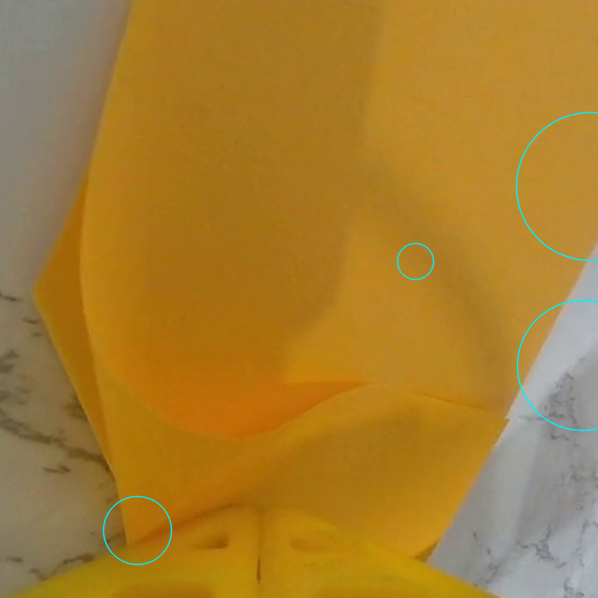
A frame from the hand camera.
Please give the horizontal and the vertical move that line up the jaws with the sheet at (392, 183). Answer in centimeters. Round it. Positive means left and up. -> -2, 5
